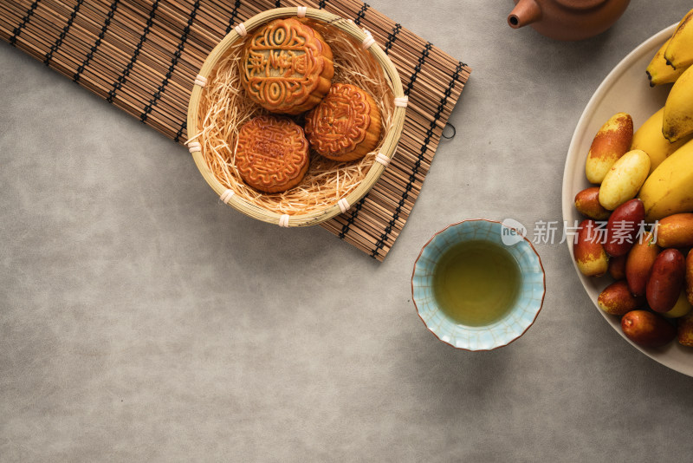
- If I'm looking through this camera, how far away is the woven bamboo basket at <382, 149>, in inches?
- Around 16.9 in.
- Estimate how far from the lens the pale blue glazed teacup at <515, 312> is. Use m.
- I'd say 0.437 m.
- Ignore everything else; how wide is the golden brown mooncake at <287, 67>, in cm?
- I'd say 6.6 cm.
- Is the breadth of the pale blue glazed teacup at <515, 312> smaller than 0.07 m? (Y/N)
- N
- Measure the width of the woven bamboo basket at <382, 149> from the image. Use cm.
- 14.9 cm, roughly.
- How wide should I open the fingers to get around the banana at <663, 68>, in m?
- Just about 0.028 m.
